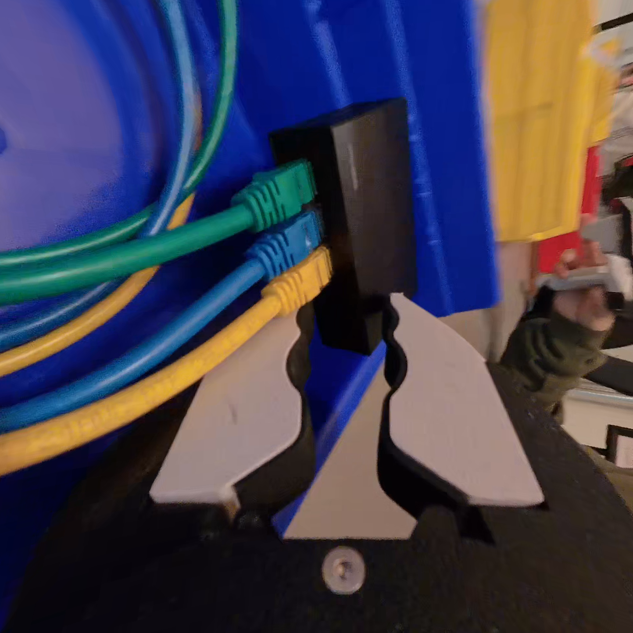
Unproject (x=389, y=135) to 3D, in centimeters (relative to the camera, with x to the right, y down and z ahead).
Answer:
(2.6, -6.2, 12.2)

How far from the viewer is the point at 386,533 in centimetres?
31.8

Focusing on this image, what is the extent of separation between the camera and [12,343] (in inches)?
4.28

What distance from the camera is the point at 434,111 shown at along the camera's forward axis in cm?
13.4

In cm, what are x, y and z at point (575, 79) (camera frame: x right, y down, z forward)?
(28.3, -25.8, 36.9)

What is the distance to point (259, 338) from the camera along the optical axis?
0.338ft

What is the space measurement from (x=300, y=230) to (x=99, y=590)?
91mm

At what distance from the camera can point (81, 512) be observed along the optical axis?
0.204ft

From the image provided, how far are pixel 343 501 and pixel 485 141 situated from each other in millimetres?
247

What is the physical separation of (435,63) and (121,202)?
0.122 metres

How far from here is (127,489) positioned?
6.5 centimetres

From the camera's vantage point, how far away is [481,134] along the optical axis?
0.131m

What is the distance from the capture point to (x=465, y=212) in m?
0.151

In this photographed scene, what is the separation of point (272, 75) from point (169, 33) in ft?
0.132

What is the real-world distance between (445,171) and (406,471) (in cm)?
12.5

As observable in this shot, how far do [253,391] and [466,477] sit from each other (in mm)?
49

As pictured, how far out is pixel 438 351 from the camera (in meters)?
0.093

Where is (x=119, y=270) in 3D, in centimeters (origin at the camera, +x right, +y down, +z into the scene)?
(-4.2, -1.0, 8.1)
